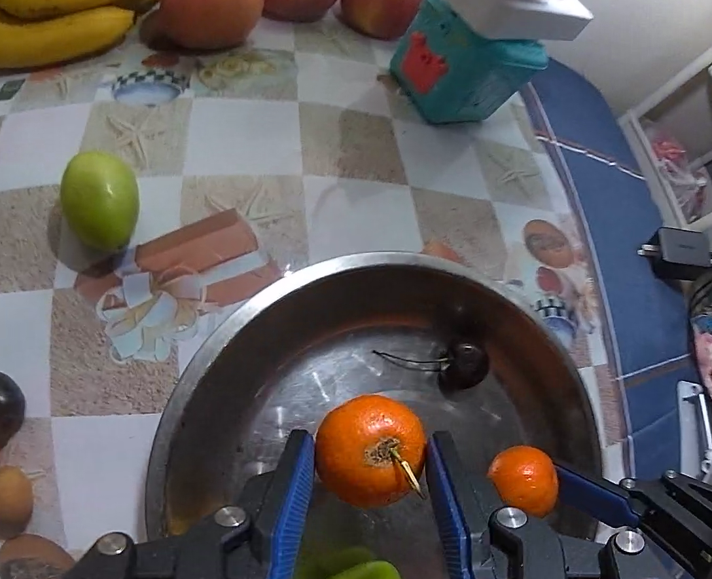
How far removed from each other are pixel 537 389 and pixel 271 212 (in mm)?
180

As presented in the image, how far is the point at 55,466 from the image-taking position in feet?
0.431

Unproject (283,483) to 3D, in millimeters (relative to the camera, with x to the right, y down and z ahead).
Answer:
(-18, 46, 88)

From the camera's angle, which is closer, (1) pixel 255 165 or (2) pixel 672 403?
(1) pixel 255 165

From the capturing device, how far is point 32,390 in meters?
0.139

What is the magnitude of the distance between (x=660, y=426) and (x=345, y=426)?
0.323 meters

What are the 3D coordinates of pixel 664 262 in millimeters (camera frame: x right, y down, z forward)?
(304, -37, 313)

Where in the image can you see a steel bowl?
[228, 346]

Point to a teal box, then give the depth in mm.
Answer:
[462, 65], 227 mm

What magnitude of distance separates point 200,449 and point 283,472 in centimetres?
6.8

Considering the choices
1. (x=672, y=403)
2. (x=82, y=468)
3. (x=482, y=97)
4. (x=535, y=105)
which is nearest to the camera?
(x=82, y=468)

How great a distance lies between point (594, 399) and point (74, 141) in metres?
0.380

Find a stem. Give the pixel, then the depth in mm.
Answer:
(425, 364), 209 mm

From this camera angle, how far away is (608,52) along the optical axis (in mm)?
400

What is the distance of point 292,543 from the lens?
0.077 metres

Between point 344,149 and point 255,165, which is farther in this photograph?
point 344,149

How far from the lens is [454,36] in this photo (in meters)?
0.216

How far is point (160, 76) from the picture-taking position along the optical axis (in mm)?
215

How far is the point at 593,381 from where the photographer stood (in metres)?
0.250

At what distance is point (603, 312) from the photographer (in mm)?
278

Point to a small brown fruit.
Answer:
(7, 499)
